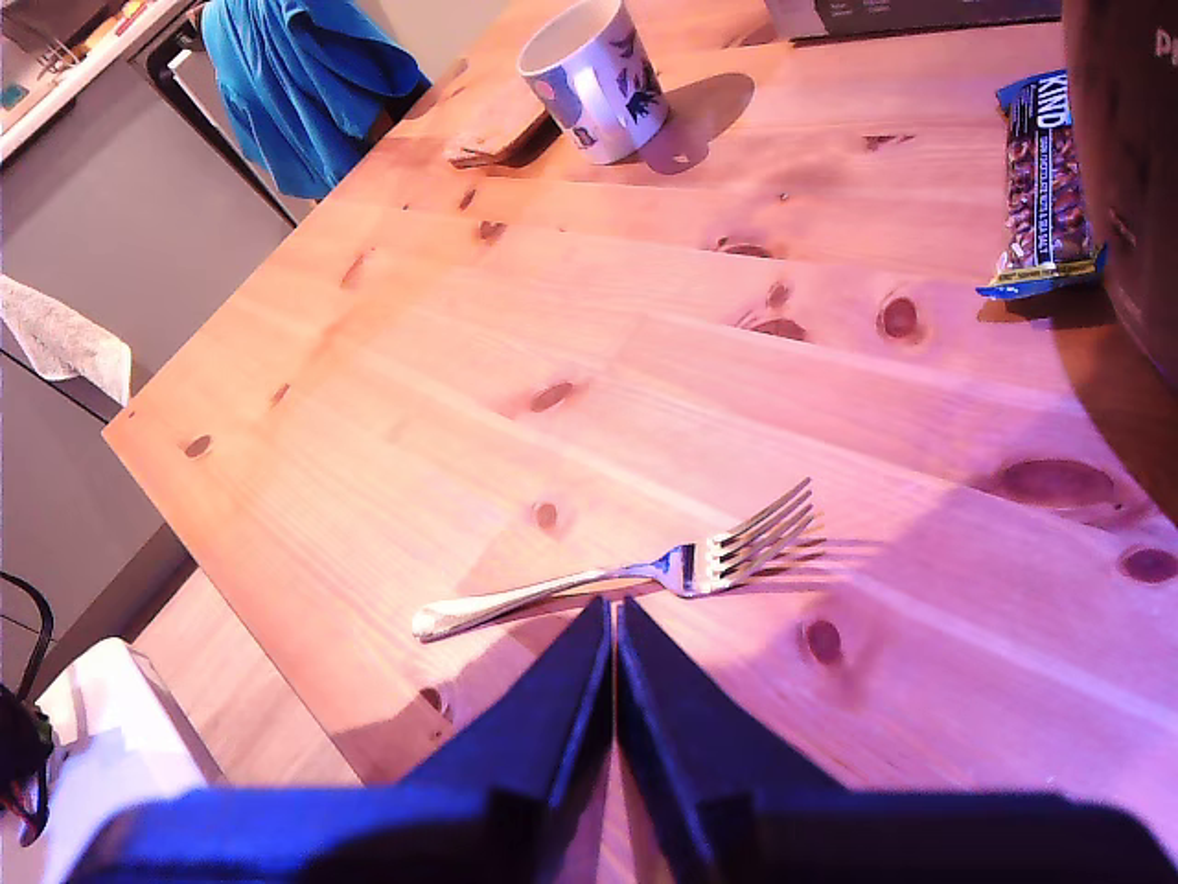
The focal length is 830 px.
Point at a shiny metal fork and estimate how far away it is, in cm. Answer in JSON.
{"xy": [626, 573], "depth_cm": 36.7}
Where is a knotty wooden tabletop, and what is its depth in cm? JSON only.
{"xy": [462, 314], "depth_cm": 58.8}
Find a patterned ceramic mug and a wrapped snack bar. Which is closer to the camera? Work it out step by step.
Patterned ceramic mug: at (593, 76), depth: about 54.8 cm
Wrapped snack bar: at (1048, 185), depth: about 36.0 cm
Depths: 36.0 < 54.8
Answer: wrapped snack bar
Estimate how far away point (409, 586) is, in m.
0.440
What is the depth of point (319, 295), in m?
0.738
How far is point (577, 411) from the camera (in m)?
0.457
